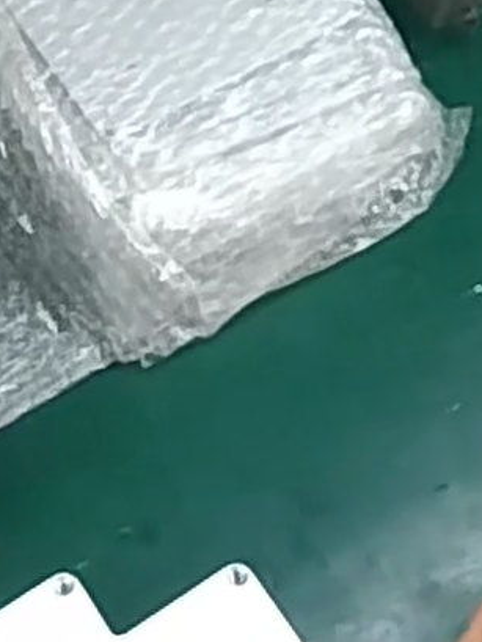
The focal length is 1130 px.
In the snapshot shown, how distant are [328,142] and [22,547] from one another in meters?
0.199

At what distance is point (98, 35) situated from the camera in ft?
1.501

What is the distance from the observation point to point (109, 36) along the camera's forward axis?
1.502ft

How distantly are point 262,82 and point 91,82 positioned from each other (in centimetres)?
6.8

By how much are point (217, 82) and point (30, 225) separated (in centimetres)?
9.4

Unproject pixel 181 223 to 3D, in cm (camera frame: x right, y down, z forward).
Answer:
(-2.4, -3.8, 44.4)

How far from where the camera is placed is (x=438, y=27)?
0.562 m

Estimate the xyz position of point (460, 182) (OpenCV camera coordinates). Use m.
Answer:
(0.104, -0.066, 0.548)

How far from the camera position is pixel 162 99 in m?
0.446

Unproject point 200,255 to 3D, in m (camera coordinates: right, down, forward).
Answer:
(-0.016, -0.026, 0.449)

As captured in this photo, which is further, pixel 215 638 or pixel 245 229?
pixel 245 229

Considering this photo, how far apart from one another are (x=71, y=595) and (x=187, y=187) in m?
0.183

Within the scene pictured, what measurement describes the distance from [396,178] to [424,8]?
0.373 feet

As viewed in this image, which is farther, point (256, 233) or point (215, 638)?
point (256, 233)

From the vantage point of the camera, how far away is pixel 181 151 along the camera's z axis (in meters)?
0.441

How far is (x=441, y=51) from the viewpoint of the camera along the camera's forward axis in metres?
0.580

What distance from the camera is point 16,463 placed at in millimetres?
434

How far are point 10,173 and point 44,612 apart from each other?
20.1 cm

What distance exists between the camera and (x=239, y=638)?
0.314 meters

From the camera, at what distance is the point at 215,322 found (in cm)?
46.9

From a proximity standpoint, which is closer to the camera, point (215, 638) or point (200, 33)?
point (215, 638)
